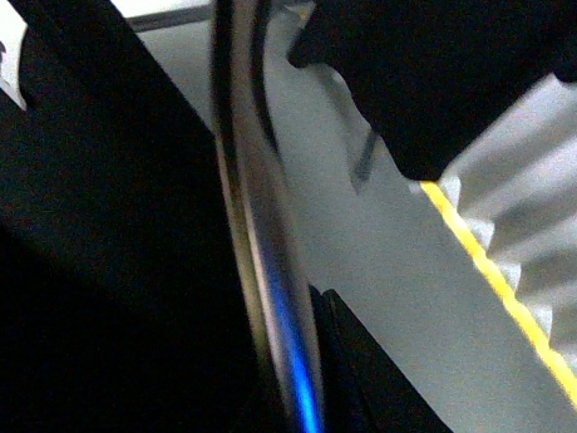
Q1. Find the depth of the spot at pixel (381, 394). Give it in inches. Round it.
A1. Close to 3 in.

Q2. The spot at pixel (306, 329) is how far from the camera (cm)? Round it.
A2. About 7 cm.

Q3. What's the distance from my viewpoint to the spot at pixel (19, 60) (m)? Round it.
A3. Roughly 0.11 m from the viewpoint.

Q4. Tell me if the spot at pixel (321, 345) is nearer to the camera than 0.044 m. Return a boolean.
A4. False

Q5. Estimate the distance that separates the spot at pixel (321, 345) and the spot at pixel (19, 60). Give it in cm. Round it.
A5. 9 cm

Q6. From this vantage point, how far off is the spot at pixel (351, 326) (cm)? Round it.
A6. I'd estimate 9 cm.

